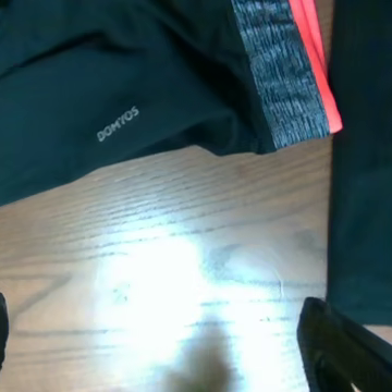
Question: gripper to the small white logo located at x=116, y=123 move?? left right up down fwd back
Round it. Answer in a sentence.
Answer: Getting the fingertips onto the small white logo located at x=116, y=123 requires moving 3 cm left, 0 cm up and 21 cm forward.

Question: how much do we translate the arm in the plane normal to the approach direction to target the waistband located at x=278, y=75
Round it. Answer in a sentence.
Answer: You point straight at the waistband located at x=278, y=75 after moving 9 cm right and 4 cm up.

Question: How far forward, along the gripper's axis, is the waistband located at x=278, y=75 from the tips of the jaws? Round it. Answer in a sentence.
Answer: The gripper's remaining advance to be level with the waistband located at x=278, y=75 is 19 cm.

